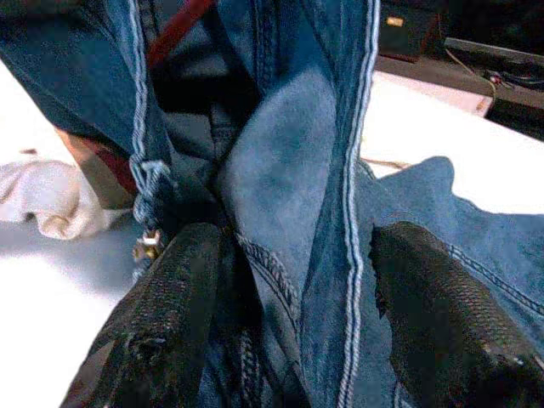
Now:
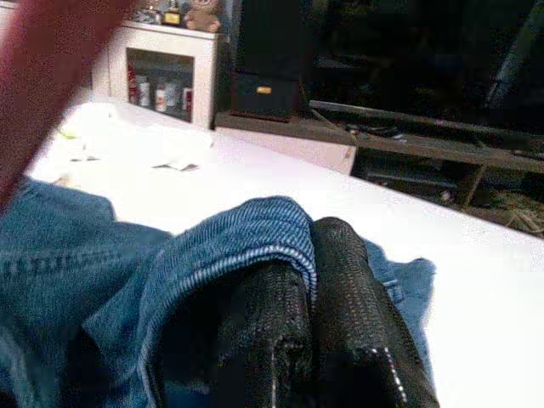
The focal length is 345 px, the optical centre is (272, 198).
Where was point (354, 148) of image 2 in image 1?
[489, 99]
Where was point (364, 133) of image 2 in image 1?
[507, 82]
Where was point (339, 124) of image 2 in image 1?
[475, 69]
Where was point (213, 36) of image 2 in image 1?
out of view
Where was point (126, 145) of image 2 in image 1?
hidden
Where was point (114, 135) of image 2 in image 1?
hidden
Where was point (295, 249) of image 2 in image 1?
moved
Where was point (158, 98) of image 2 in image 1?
hidden
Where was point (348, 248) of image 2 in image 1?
on the gripper
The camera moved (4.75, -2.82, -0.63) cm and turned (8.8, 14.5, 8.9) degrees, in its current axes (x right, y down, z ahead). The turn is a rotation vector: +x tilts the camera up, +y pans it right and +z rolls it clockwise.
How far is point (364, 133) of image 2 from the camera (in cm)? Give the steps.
Match in image 1: (507, 82)
Lens distortion: small
With the camera's turn undone = (507, 82) rotated by (-8.8, -14.5, -8.9) degrees = (377, 125)
Disparity in x = 377 - 364 = 13 px
Pixels from centre = 377 - 272 = 105 px
Depth = (focal length * move right - pixels from centre * move ahead) / disparity = (345 * 4.75 - 105 * (-0.63)) / 13 = (1638.75 - (-66.15)) / 13 = 1704.9 / 13 = 131.1 cm
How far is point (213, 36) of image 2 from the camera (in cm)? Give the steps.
Match in image 1: out of view, so can't triangulate
Depth by eye: about 115.0 cm
